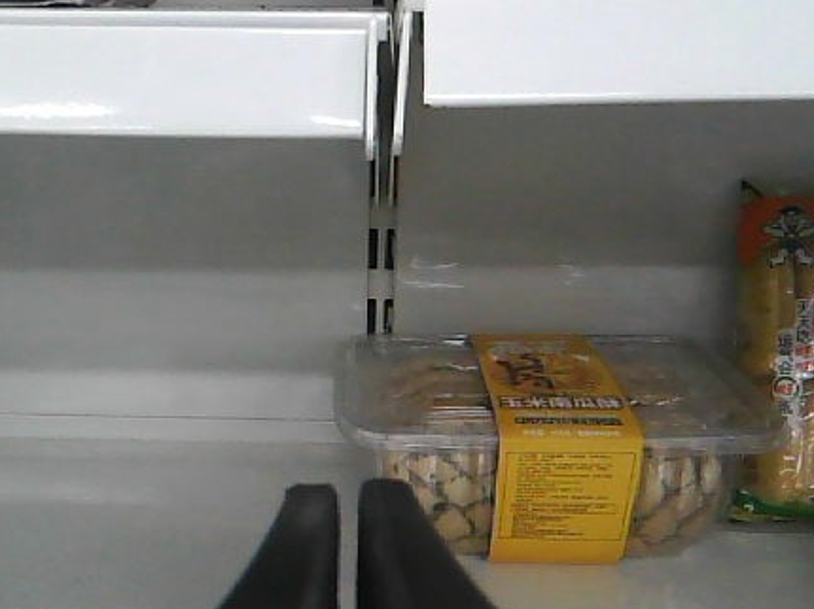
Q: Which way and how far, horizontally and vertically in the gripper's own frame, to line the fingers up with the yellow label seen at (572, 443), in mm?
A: 120 millimeters to the right, then 164 millimeters down.
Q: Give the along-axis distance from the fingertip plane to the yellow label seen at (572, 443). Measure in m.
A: About 0.327 meters.
